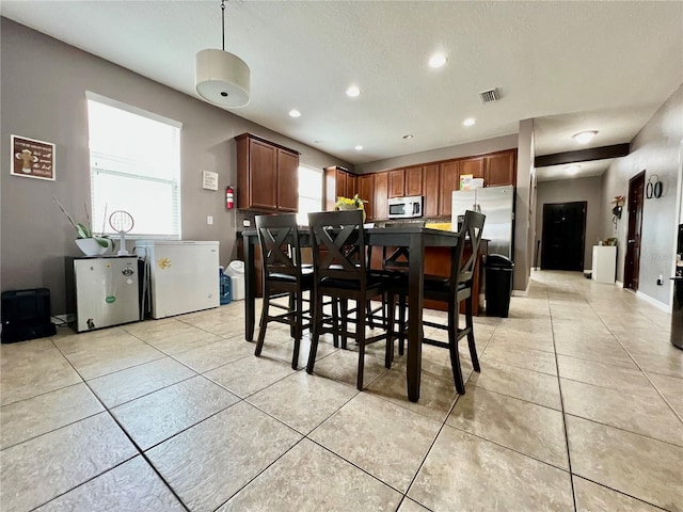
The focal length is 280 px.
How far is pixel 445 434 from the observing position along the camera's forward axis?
1189mm

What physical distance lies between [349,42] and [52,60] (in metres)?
2.76

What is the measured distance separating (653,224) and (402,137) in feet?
12.8

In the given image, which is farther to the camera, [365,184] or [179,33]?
[365,184]

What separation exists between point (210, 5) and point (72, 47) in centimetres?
166

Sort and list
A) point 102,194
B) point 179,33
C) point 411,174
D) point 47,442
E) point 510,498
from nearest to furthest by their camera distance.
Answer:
1. point 510,498
2. point 47,442
3. point 179,33
4. point 102,194
5. point 411,174

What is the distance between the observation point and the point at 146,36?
251 cm

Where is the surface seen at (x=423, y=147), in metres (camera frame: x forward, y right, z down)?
(5.51, 1.63, -2.16)

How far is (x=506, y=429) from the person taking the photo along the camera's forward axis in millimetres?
1227

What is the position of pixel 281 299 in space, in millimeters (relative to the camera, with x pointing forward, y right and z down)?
(3961, -866, 621)

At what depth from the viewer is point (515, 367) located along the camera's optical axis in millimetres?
1839

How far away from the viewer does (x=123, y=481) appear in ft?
3.12

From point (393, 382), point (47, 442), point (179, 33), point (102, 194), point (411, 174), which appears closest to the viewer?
point (47, 442)

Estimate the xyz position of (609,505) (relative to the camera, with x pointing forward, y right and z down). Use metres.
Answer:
(0.87, 0.85, 0.79)

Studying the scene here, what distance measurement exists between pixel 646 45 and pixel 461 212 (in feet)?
8.48

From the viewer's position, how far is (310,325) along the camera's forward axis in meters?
1.83

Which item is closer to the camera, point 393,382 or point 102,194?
point 393,382

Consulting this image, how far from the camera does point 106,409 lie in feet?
4.47

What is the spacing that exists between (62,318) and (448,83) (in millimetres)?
4752

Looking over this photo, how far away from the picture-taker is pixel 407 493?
0.91 meters

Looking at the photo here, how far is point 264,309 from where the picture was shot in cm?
206

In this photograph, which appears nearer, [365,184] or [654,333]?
[654,333]

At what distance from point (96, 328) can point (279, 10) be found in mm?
3199
